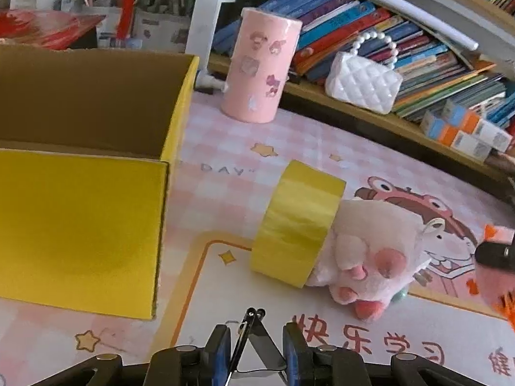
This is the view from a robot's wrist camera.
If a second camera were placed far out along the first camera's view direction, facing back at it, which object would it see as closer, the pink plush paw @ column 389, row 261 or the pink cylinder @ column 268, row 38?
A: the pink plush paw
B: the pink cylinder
B
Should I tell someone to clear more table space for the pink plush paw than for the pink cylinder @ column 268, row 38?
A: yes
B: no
B
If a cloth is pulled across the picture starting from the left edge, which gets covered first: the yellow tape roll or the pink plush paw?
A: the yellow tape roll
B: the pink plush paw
A
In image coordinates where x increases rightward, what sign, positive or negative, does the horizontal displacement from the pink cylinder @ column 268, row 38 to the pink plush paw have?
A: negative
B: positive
B
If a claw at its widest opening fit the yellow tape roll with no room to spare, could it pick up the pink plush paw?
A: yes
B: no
A
